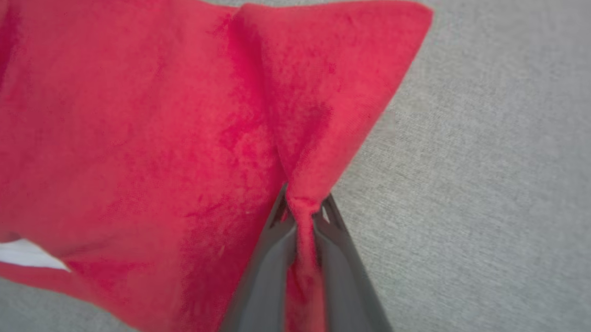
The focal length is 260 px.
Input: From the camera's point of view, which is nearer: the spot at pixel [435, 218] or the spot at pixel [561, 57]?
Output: the spot at pixel [435, 218]
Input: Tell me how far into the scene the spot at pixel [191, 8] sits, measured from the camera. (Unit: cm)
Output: 14.5 cm
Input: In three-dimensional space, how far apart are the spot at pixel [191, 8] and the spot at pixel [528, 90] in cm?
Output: 21.6 cm
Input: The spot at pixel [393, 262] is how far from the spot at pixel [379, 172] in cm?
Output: 4.7 cm
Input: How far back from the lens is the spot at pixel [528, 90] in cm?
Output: 16.2 cm
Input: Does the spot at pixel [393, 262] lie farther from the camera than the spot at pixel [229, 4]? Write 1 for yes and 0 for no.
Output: 0
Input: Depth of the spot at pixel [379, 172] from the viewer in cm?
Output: 14.1 cm
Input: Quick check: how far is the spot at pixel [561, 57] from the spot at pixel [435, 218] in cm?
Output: 16.0 cm
